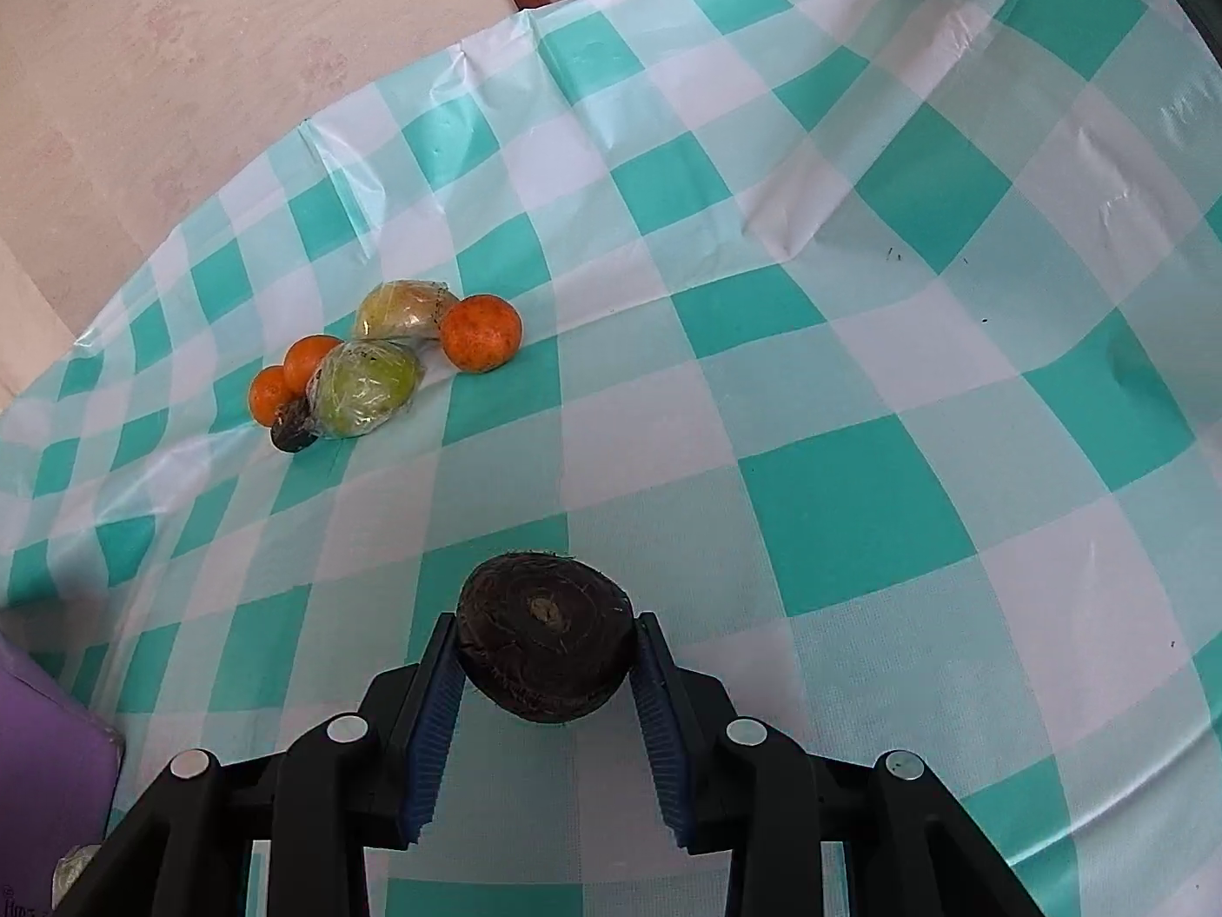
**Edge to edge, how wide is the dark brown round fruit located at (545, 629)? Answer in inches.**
Around 1.5 inches, I'd say.

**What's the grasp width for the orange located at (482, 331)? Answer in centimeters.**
Around 3.8 centimeters, I'd say.

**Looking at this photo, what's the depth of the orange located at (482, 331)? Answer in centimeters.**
Close to 23.3 centimeters.

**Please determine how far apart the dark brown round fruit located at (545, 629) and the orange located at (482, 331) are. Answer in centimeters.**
Straight line: 16.3 centimeters.

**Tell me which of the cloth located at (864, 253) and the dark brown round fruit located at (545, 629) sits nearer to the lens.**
Going with the dark brown round fruit.

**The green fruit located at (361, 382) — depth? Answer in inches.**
10.0 inches or so.

